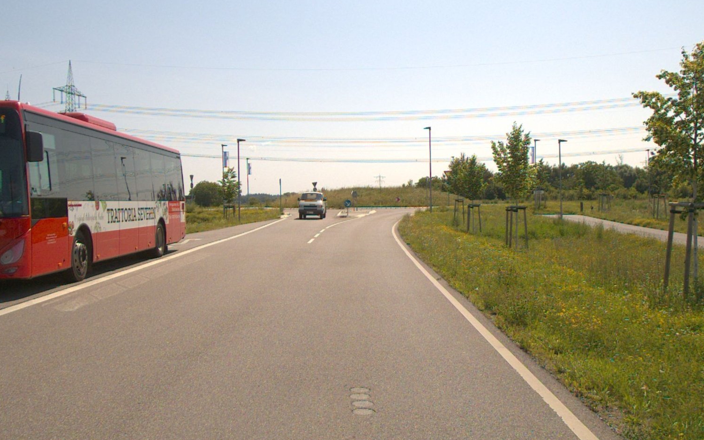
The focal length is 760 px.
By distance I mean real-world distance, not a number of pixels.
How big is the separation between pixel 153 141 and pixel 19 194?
7.63 m

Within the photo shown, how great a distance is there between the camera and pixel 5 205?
11.8 meters

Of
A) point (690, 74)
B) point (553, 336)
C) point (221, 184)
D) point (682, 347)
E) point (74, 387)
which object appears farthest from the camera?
point (221, 184)

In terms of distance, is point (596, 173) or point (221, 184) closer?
point (221, 184)

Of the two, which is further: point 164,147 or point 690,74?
point 164,147

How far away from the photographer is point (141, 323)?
9.30 m

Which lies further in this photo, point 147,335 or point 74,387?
point 147,335

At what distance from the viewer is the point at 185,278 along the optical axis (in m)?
14.5

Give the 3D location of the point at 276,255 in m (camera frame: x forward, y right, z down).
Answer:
(20.08, -1.99, 0.89)

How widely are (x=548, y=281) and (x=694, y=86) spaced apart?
395cm

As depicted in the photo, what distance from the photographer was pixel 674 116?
36.4 feet

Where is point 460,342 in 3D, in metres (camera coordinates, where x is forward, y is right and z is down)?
(8.09, 1.16, 1.24)

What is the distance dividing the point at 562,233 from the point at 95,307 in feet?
101

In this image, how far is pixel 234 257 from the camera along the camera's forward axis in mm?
19348

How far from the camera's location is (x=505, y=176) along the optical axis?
1031 inches

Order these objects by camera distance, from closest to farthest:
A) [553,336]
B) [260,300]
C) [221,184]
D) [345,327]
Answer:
1. [553,336]
2. [345,327]
3. [260,300]
4. [221,184]

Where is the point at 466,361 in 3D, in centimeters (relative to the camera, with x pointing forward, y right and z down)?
(715, 108, 126)

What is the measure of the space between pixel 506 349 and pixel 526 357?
43cm

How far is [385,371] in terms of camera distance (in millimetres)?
6682

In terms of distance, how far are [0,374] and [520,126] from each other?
2206 cm

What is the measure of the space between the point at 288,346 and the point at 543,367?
2.56 m

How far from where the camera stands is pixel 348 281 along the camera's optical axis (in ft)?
46.1

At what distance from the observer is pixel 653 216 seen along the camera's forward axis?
4645 centimetres
